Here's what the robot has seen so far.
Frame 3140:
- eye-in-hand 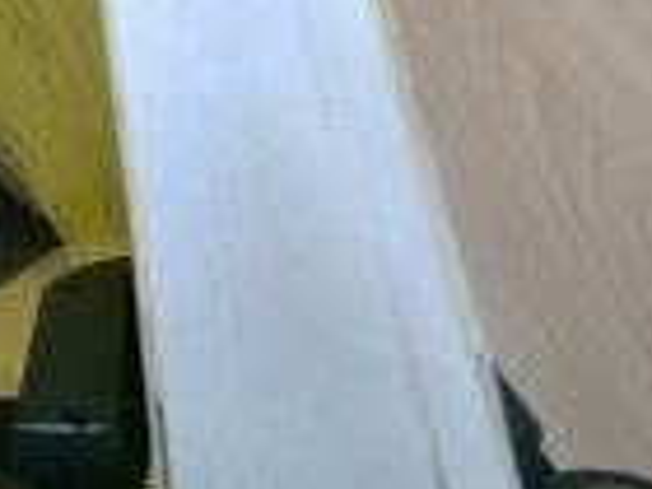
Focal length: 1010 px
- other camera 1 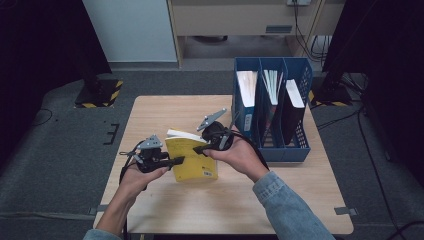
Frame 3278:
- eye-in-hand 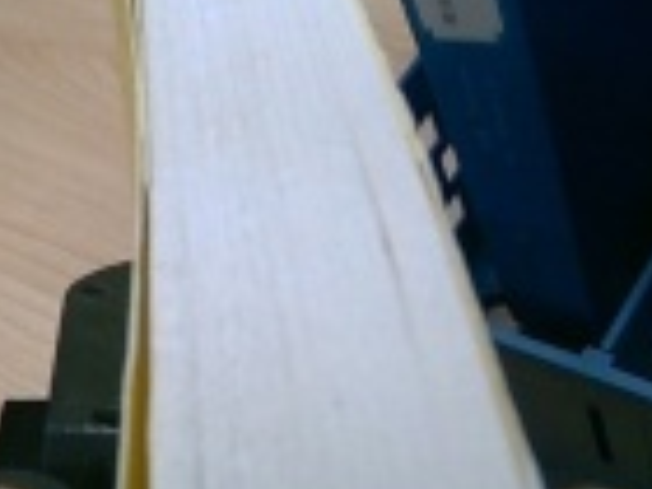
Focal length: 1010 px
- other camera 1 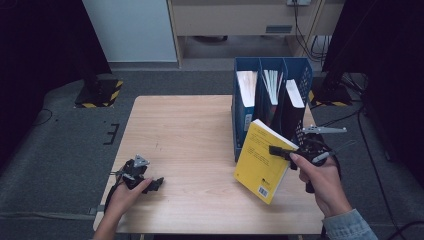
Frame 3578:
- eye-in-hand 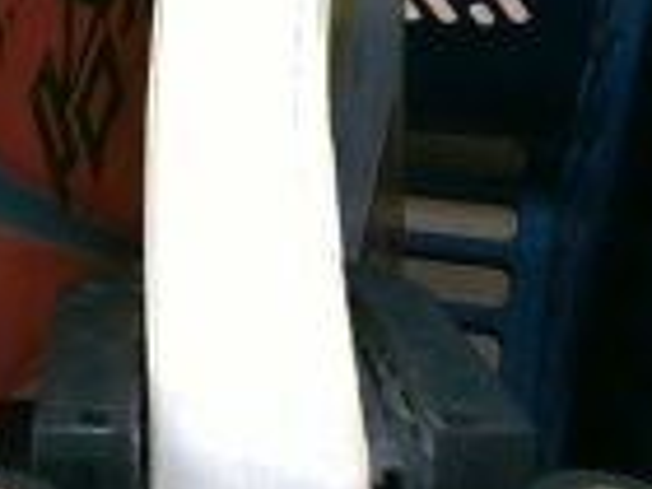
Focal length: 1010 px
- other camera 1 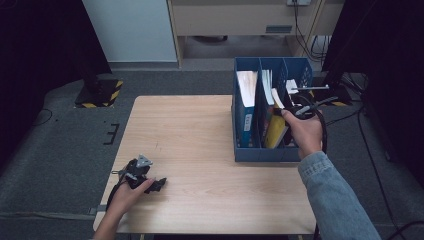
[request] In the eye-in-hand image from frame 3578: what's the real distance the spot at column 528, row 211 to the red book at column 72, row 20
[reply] around 26.2 cm
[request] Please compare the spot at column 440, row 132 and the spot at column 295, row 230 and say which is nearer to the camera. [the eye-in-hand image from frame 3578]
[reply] the spot at column 295, row 230
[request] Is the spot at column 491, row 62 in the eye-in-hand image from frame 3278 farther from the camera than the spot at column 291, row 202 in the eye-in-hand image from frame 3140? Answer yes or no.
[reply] yes
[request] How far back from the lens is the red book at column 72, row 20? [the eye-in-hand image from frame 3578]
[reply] around 9.2 cm
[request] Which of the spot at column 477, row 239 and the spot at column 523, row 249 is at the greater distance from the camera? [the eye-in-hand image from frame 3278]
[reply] the spot at column 477, row 239
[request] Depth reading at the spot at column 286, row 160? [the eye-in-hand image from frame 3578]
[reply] around 8.3 cm
